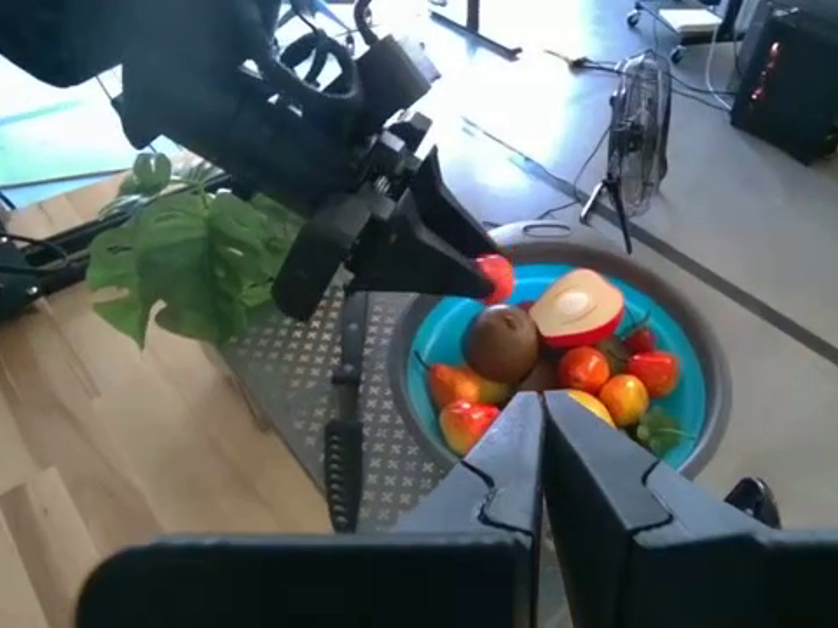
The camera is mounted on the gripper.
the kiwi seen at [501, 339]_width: 5 centimeters
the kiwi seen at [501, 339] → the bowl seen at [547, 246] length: 9 centimeters
